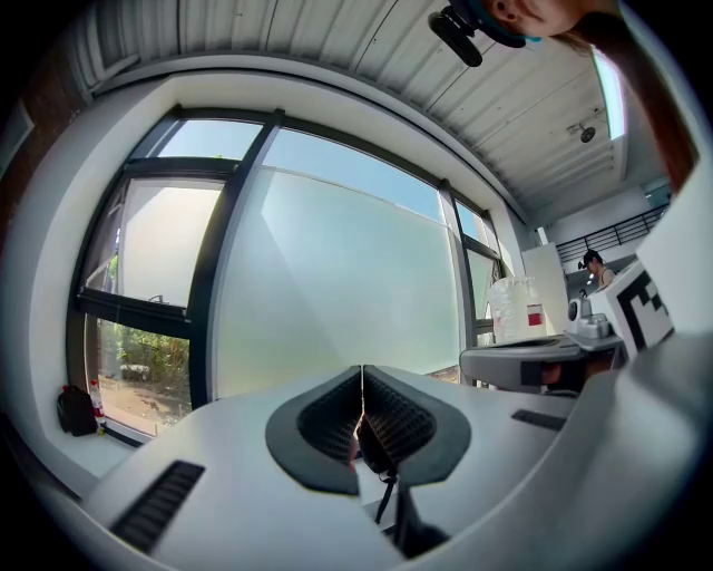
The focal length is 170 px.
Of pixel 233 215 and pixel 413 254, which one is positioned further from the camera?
pixel 413 254

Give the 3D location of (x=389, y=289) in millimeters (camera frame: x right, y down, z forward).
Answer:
(189, 37, 1010)

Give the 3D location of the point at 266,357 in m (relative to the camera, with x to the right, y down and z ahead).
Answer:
(-0.408, 0.331, 0.662)

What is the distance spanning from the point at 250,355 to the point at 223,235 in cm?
52.8

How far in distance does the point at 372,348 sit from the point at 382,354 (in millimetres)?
74

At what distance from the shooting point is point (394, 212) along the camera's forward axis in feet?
3.874

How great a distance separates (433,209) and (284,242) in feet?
4.463

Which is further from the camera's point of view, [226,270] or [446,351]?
[446,351]

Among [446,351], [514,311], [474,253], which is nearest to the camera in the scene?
[514,311]

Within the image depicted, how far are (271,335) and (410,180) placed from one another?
1.649 metres

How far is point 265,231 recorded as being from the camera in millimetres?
775

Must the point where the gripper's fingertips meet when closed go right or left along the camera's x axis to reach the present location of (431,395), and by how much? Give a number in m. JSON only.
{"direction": "right", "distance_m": 0.025}

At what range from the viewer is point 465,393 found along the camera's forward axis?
6.0cm

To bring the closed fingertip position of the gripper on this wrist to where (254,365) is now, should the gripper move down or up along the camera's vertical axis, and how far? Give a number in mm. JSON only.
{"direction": "down", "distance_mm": 308}

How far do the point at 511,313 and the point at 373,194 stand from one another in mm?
1131

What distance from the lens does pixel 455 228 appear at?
1374 millimetres

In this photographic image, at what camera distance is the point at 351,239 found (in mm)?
973

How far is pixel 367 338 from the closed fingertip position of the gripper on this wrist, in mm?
811

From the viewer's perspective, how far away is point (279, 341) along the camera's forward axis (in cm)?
70.0

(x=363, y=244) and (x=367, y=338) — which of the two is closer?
(x=367, y=338)

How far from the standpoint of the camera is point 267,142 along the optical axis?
798 millimetres

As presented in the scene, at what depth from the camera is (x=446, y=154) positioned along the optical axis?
3.985ft

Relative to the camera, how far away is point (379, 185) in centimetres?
119.5

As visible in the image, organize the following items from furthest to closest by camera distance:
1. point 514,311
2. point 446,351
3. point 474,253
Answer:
point 474,253 > point 446,351 > point 514,311

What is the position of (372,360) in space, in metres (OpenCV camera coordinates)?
(0.078, 0.423, 0.868)

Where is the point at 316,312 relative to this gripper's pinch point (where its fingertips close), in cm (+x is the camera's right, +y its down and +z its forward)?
(-21.0, 9.1, 69.2)

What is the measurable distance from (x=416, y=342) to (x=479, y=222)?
196.5cm
